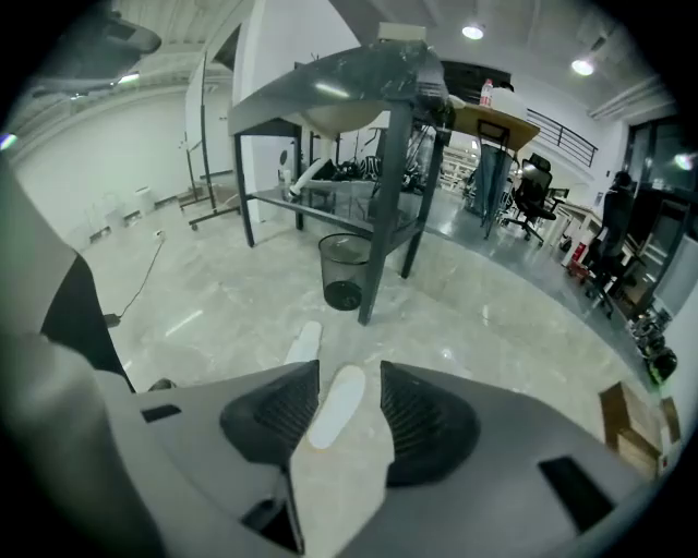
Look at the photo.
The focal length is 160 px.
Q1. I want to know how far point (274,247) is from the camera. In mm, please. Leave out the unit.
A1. 1034

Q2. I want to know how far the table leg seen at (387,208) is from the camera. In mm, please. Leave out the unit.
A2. 365

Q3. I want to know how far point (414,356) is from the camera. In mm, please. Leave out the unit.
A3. 552

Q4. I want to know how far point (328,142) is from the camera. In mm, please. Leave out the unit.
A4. 615

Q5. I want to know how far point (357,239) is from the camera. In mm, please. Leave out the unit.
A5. 687

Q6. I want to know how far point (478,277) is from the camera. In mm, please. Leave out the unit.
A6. 680

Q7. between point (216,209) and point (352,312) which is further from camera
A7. point (216,209)

